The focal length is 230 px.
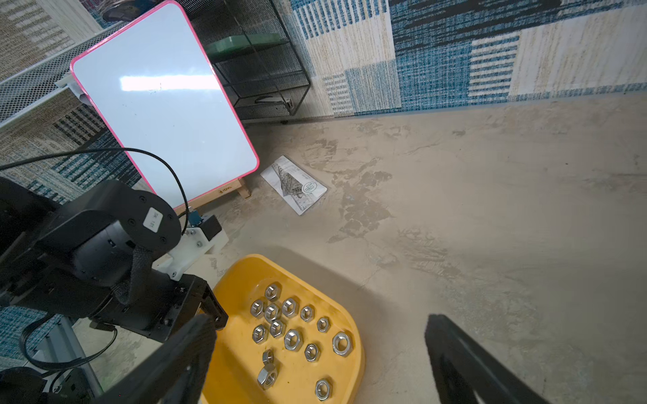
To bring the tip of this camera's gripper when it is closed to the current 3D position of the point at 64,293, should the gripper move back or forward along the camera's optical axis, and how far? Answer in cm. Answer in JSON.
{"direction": "forward", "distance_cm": 9.1}

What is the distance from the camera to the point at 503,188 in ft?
1.117

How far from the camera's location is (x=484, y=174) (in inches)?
14.42

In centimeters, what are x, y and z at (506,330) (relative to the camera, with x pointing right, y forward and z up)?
(20.4, 24.7, -13.2)

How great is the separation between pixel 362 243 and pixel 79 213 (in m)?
0.332

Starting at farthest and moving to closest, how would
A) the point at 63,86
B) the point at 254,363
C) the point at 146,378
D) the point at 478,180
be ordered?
1. the point at 63,86
2. the point at 478,180
3. the point at 254,363
4. the point at 146,378

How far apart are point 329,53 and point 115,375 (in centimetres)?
76.7

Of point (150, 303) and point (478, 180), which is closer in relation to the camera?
point (150, 303)

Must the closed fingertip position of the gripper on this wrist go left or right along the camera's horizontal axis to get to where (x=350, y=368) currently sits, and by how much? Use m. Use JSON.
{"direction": "right", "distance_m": 0.038}

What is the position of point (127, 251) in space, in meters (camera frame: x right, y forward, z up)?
(-0.161, 0.190, -0.040)

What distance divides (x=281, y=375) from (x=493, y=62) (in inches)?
24.16

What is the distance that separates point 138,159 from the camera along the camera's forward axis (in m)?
0.541

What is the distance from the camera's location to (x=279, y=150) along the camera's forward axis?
668mm

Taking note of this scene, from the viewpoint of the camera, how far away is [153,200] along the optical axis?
0.199 metres

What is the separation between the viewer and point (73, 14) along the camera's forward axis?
546mm

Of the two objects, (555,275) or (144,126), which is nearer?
(555,275)

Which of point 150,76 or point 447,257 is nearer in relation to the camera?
point 447,257

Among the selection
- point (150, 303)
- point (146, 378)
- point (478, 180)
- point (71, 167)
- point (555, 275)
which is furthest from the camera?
point (71, 167)

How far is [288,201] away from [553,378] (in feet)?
1.457

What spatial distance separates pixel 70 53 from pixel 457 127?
0.865 m

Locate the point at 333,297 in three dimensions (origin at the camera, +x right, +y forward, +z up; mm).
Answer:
(22, 344, -138)

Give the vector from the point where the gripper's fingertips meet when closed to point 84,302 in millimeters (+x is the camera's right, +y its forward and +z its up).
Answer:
(-206, 103, -33)

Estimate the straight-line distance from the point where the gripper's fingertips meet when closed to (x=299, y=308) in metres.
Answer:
0.281

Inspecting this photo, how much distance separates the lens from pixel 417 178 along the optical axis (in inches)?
16.29

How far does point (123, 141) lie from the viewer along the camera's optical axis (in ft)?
1.724

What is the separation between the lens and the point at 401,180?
42.6 centimetres

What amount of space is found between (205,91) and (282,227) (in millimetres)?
328
